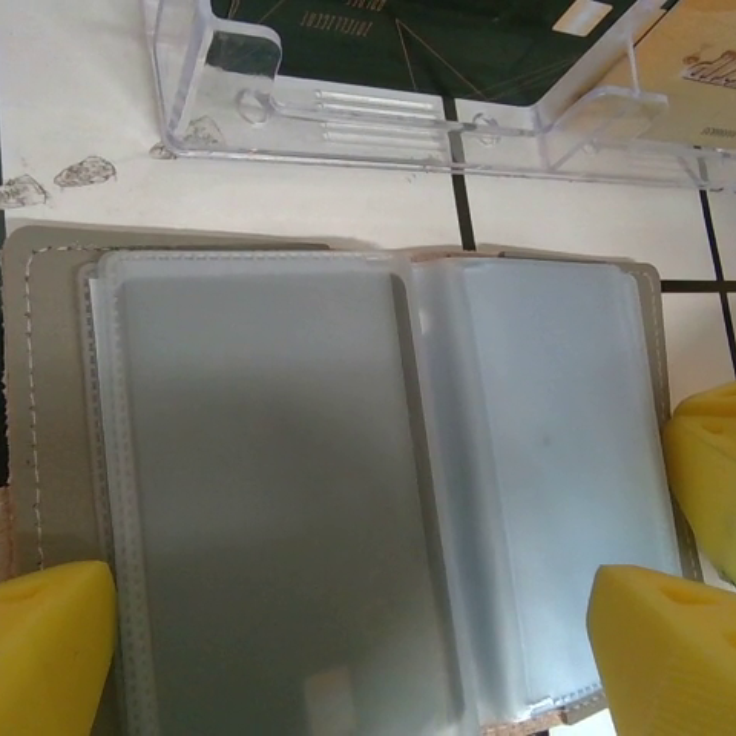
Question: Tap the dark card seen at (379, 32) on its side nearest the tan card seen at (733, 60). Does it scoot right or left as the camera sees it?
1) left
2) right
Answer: 1

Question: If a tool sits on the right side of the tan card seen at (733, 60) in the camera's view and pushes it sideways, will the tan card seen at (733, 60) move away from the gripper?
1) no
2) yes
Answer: 1

